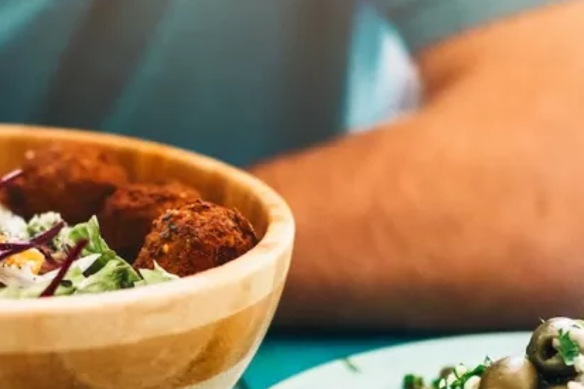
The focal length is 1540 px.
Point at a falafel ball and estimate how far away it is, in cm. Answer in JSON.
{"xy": [197, 239], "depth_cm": 54.5}
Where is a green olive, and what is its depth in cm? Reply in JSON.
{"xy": [509, 385], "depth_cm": 52.3}
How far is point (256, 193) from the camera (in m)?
0.589
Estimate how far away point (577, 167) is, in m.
0.783
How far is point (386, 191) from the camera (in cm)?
78.8
